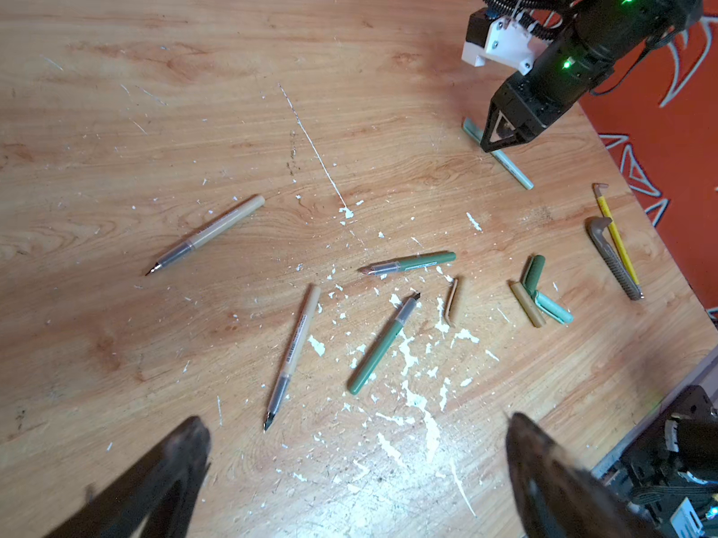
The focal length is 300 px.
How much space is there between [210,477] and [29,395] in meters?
0.139

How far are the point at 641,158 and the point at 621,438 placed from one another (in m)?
0.501

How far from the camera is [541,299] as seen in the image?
0.390m

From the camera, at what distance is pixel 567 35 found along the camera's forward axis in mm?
296

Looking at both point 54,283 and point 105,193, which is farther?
point 105,193

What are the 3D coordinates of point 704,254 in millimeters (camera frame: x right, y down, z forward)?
(624, -25, 559)

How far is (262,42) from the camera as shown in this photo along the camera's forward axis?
0.372m

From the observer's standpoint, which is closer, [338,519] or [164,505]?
[164,505]

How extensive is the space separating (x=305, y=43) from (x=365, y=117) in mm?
127

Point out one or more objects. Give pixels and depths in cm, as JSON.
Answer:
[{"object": "yellow stick", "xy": [615, 238], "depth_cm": 48.5}, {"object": "beige pen cap", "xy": [450, 303], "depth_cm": 34.9}]

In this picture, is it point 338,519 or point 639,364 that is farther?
point 639,364

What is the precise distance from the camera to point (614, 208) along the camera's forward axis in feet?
1.694

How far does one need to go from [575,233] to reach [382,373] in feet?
1.228

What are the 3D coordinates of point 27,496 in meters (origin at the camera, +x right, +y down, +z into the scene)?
(-0.220, 0.140, 0.200)

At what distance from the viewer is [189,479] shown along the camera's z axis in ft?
0.298

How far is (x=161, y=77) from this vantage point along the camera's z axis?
313 millimetres

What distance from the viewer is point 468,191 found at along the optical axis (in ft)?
1.365

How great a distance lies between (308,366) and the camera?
0.283 meters
